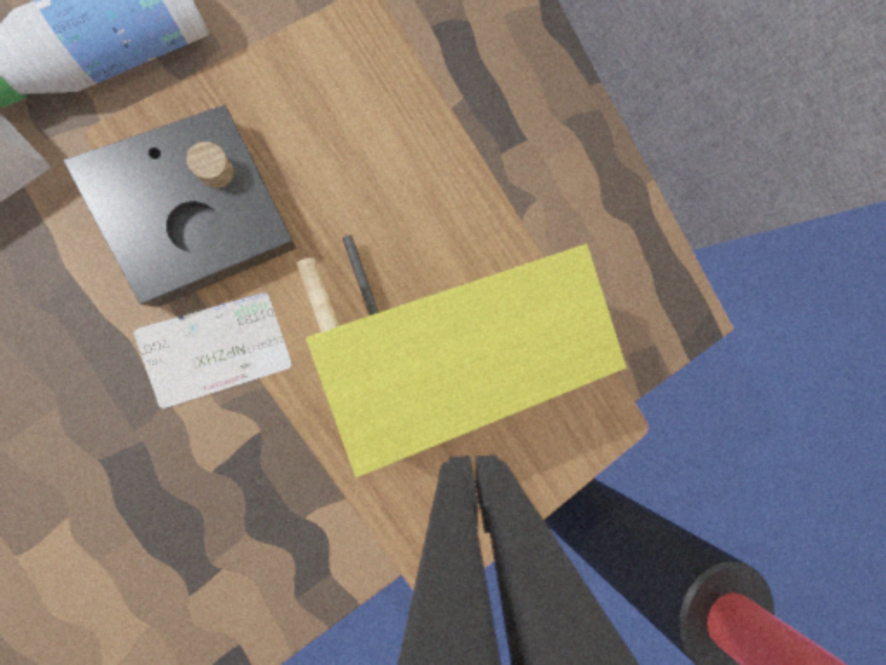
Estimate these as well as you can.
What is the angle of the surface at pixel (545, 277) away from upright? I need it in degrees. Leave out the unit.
90
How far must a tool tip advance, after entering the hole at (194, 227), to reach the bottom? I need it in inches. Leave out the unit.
0.4
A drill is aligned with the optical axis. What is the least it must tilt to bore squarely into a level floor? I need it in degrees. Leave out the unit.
12
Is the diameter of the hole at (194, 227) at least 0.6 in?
yes
